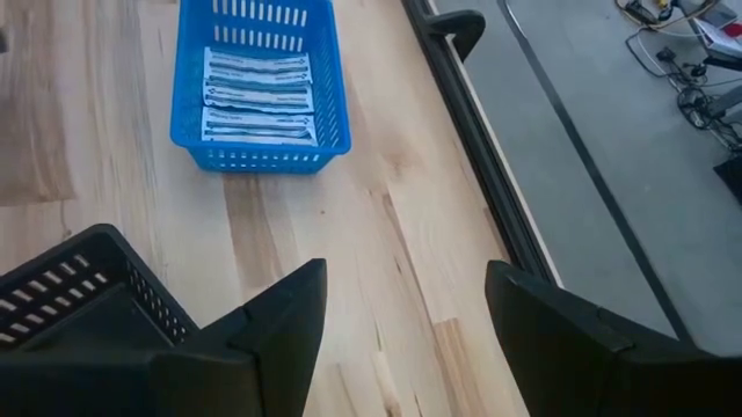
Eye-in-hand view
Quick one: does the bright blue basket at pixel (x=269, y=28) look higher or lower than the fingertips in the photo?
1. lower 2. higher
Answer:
2
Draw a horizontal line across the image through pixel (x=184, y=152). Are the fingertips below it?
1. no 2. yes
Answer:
2
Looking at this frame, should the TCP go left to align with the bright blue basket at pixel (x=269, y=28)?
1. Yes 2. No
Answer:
1
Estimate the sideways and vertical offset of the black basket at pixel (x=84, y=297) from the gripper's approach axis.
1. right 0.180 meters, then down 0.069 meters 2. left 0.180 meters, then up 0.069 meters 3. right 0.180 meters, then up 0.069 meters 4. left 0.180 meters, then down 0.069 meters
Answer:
4
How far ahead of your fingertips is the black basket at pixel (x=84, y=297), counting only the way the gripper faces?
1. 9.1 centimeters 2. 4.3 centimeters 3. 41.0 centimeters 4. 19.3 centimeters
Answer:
1
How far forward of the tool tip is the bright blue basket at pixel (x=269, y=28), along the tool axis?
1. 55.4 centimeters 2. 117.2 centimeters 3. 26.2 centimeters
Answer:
3
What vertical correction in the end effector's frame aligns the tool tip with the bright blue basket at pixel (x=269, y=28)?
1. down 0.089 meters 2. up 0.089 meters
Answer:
2
